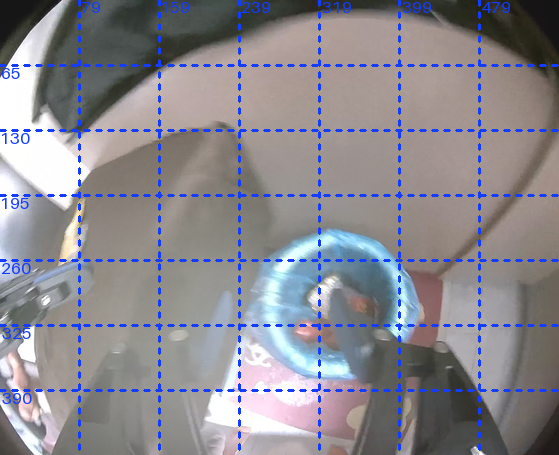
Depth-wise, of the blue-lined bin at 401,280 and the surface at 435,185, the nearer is the surface at 435,185.
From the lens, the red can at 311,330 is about 0.391 meters away.
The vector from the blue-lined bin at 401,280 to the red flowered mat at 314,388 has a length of 0.397 meters.
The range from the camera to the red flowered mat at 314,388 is 0.468 meters.
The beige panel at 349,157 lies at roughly 0.216 meters from the camera.
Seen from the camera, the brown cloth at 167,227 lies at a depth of 0.177 meters.
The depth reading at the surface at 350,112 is 0.163 meters.
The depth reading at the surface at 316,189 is 0.288 meters.
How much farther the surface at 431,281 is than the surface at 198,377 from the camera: 0.425 meters.
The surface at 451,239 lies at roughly 0.273 meters from the camera.
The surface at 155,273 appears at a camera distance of 0.163 meters.
